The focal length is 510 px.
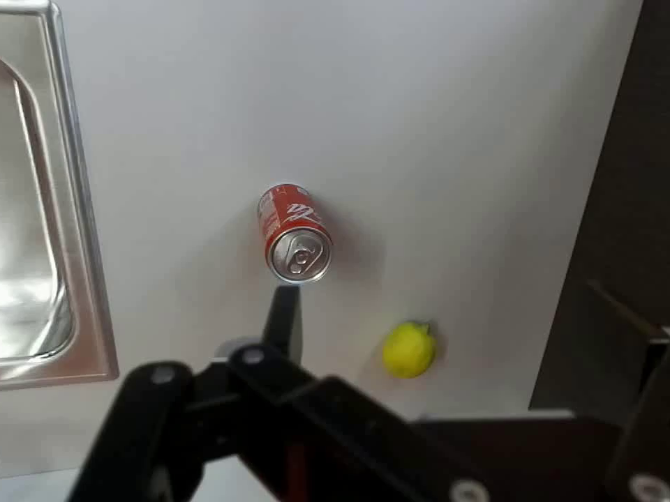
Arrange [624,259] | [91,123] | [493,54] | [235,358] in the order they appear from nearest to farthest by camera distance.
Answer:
[235,358] → [91,123] → [493,54] → [624,259]

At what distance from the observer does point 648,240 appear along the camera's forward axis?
481 mm

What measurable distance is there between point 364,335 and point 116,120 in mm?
336

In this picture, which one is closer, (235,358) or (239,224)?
(235,358)

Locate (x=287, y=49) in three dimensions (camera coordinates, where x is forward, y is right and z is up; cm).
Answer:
(43.6, -4.1, 17.2)

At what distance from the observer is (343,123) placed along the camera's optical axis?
47.3cm

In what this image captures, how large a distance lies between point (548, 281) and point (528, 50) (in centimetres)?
26.5

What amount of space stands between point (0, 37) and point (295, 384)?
0.42 m

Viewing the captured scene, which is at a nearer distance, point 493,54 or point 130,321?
point 493,54

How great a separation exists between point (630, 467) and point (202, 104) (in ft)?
1.41

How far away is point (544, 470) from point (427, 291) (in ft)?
1.63

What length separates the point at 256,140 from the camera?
0.46m

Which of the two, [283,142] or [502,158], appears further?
[502,158]

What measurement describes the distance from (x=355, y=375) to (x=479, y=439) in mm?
531

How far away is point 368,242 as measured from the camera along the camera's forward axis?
53.4cm

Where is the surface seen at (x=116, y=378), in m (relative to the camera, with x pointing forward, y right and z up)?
(0.543, -0.230, -0.135)

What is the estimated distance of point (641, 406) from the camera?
8.9 centimetres

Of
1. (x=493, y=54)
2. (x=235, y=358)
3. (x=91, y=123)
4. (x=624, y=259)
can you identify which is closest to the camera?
(x=235, y=358)

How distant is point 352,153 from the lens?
0.49 metres

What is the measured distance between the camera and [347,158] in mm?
489

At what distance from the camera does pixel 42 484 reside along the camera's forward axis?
1.852ft

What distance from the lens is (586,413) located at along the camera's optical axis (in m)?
0.58

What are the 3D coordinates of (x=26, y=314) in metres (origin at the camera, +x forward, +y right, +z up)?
(0.507, -0.303, -0.063)
